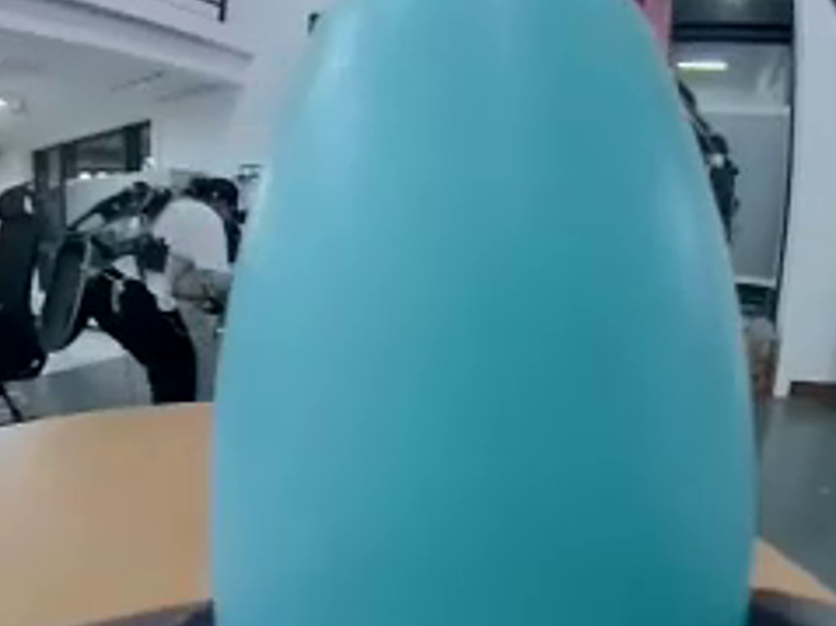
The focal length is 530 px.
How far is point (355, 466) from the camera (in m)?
0.061
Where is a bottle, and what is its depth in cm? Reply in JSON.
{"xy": [480, 417], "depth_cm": 6.0}
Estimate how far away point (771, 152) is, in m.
3.514
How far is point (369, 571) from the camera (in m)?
0.061
